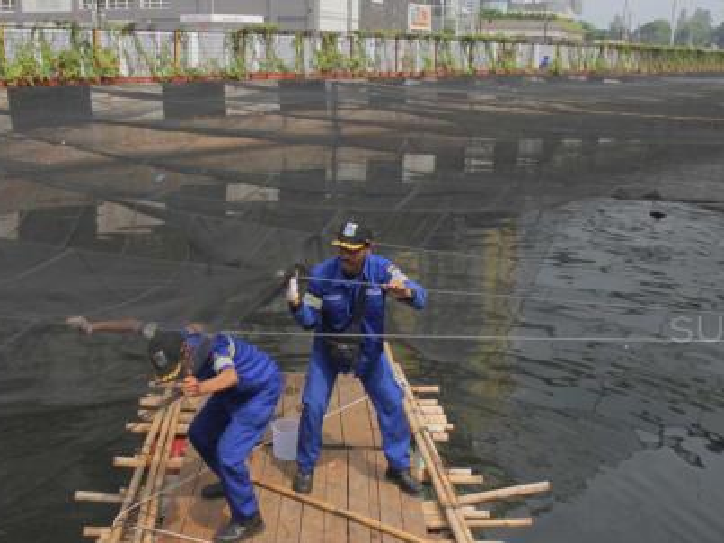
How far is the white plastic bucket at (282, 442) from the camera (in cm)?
753.1
